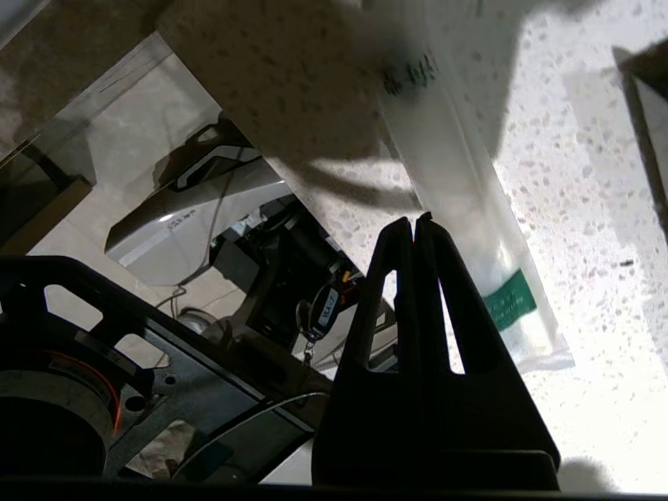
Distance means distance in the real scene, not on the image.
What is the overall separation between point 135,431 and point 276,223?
731 millimetres

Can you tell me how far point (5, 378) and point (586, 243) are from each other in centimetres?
28.7

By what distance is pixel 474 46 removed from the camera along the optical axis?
0.157m

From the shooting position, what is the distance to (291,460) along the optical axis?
35.6 centimetres

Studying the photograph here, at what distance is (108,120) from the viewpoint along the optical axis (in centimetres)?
110.0

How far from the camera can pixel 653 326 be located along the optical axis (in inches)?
8.89

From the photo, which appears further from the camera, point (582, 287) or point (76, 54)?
point (76, 54)

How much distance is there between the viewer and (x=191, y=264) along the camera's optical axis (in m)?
1.040

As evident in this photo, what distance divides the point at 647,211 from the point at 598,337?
82 millimetres

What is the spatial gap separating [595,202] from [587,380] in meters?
0.127

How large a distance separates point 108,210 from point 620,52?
1.305 metres

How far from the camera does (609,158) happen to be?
0.172 metres

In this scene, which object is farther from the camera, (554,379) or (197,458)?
(197,458)

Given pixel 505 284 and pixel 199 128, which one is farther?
pixel 199 128

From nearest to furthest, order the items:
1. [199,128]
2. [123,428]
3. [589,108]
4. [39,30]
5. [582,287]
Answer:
[589,108] → [582,287] → [123,428] → [39,30] → [199,128]

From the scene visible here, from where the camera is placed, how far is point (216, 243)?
1028 millimetres

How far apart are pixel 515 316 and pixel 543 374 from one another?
0.069 meters

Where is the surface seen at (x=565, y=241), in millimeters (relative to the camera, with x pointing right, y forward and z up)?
(107, 199, 4)

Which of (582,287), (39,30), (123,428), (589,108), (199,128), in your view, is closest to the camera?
(589,108)

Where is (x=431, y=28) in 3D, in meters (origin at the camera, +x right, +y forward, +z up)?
(0.034, 0.155, 0.077)

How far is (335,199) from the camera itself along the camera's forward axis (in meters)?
0.199

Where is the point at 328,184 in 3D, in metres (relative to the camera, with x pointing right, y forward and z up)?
(-0.002, 0.196, 0.028)

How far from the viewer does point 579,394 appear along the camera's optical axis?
26.2 centimetres
